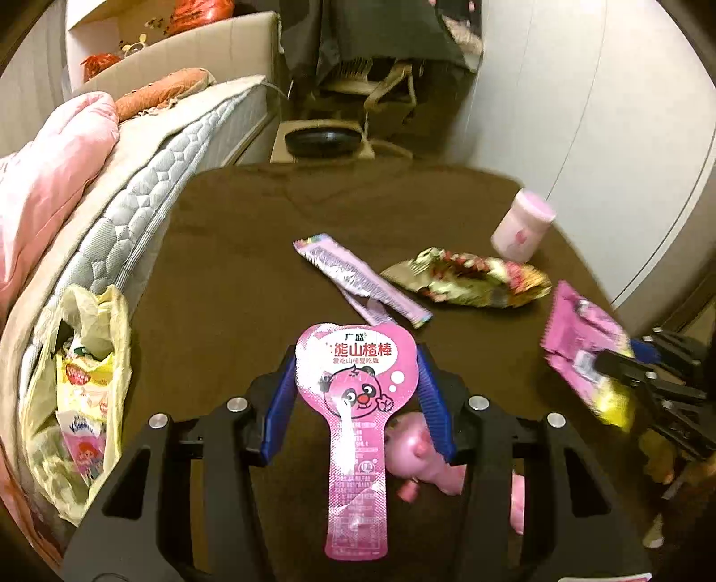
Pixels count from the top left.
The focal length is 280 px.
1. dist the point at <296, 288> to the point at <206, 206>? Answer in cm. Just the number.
15.0
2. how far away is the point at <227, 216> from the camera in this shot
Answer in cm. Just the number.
24.8
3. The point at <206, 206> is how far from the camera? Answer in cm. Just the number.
25.4
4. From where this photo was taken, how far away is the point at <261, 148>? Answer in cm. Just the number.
94.7
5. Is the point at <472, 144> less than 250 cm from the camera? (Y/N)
Y
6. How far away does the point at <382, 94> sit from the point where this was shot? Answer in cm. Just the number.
83.7
